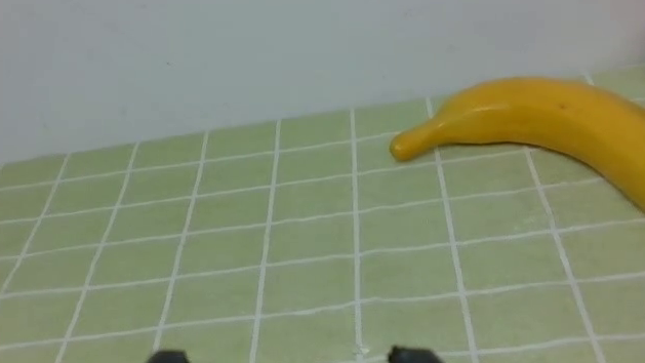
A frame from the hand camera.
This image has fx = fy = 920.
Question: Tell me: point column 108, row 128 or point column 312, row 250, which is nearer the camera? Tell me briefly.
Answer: Point column 312, row 250 is the nearer one.

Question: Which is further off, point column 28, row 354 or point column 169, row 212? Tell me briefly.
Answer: Point column 169, row 212 is further away.

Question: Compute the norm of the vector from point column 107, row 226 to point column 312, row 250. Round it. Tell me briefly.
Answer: The distance is about 13 centimeters.

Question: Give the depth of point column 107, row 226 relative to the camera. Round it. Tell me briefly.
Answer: Somewhere near 52 centimeters.

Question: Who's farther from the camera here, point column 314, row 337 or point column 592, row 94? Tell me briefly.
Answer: Looks like point column 592, row 94.

